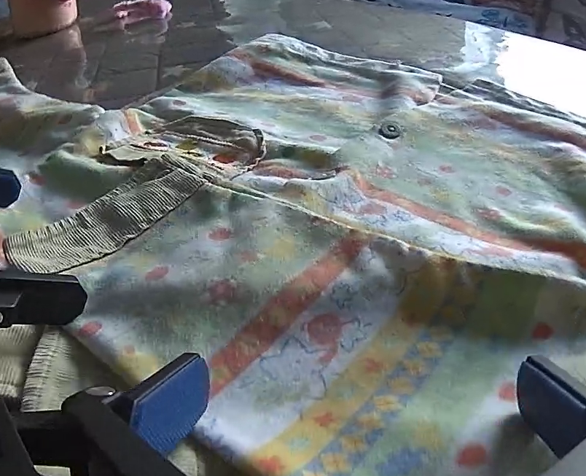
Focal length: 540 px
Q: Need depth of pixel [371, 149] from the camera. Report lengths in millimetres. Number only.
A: 302
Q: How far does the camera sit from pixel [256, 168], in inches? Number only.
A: 12
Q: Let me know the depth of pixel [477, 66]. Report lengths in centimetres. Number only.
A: 42
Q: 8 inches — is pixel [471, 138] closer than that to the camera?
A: No
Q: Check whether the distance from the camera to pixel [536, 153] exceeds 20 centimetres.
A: Yes
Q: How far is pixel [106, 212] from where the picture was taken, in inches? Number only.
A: 10
